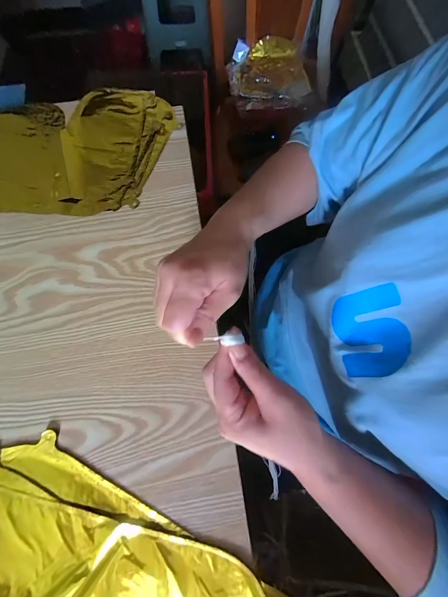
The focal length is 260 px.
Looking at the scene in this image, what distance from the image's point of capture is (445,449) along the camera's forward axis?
18.2 cm

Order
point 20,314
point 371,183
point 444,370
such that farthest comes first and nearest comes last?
point 20,314, point 371,183, point 444,370

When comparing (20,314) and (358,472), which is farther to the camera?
(20,314)

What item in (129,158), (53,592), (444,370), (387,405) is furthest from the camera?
(129,158)

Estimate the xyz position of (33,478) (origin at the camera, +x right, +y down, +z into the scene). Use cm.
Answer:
(-20.4, 18.7, 29.4)

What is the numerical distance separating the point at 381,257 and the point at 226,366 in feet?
0.507

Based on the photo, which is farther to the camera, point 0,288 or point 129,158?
point 129,158

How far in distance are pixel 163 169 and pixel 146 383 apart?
0.301 meters

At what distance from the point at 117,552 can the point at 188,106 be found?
123.2cm

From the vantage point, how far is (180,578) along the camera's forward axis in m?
0.280

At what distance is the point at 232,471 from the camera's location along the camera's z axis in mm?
298

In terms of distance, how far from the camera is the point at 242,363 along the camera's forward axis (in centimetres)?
21.9

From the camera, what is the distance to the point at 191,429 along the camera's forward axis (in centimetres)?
30.3

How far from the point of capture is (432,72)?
6.93 inches

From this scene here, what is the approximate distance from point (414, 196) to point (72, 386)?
0.390 metres

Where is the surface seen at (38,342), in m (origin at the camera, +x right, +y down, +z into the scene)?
(-0.229, 0.050, 0.321)

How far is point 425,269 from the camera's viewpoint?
0.189 metres

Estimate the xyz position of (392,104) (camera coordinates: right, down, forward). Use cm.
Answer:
(14.4, -16.8, 20.5)

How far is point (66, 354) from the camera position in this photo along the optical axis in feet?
1.044

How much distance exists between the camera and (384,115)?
21.2cm

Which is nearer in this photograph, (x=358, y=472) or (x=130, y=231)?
(x=358, y=472)

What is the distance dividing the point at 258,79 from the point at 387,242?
81.9 centimetres
